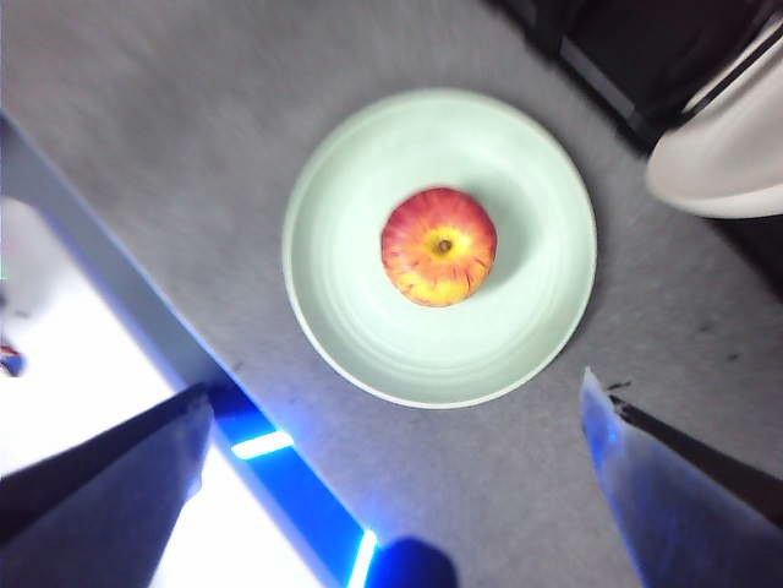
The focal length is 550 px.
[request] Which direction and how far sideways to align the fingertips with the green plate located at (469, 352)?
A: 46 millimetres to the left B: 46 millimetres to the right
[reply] B
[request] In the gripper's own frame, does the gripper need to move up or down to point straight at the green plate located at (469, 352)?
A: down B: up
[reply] A
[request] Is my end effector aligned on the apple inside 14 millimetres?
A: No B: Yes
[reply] A
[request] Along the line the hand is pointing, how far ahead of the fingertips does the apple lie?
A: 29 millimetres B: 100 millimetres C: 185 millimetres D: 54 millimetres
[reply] C
